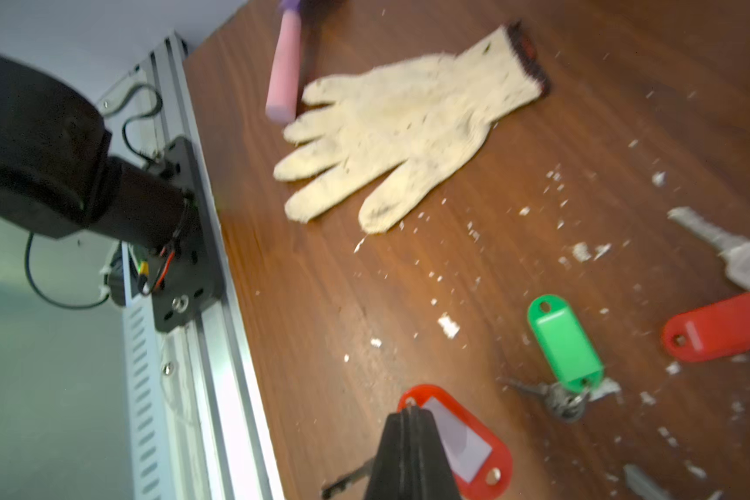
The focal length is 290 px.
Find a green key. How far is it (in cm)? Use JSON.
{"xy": [563, 339], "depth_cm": 15.9}
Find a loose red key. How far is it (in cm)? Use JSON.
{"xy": [724, 326], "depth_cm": 13.6}
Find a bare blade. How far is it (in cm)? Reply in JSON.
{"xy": [653, 494], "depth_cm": 13.2}
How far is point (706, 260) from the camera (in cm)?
15.2
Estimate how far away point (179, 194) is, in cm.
28.7
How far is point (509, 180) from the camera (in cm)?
20.1
